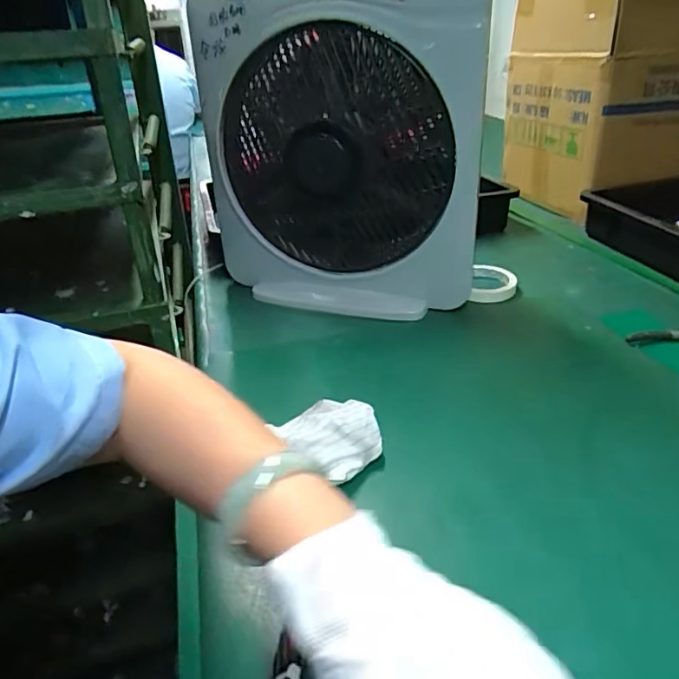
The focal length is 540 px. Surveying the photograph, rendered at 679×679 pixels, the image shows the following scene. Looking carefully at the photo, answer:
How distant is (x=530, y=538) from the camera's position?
44.3cm

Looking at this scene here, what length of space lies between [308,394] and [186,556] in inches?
9.22

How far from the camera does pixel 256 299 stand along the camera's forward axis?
0.787m

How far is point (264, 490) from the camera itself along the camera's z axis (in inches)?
11.38

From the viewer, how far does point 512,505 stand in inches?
18.65

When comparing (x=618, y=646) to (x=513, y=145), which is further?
(x=513, y=145)

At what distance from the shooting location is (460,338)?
2.207 ft

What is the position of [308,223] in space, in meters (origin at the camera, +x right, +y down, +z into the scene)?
(-0.045, -0.166, 0.757)

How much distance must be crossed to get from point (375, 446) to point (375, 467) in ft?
0.061

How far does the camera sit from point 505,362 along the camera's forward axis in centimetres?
62.9

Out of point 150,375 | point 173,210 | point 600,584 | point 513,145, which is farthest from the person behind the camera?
point 513,145

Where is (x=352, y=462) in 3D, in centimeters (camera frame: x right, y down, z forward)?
(1.1, 10.5, 47.9)

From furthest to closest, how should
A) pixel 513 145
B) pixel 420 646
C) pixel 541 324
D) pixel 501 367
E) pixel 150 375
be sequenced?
pixel 513 145, pixel 541 324, pixel 501 367, pixel 150 375, pixel 420 646

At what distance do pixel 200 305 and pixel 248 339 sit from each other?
14.9 cm

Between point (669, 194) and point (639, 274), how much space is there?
0.326 m

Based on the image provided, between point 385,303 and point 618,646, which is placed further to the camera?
point 385,303

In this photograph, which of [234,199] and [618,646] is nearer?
[618,646]

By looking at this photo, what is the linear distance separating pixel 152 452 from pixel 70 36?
0.316m

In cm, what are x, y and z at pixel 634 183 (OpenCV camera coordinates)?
(54.9, -29.3, 100.3)

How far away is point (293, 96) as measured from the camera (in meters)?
0.661

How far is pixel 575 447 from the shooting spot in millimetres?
523

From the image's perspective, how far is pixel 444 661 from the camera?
22.7cm

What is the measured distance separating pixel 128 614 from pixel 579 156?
3.366ft
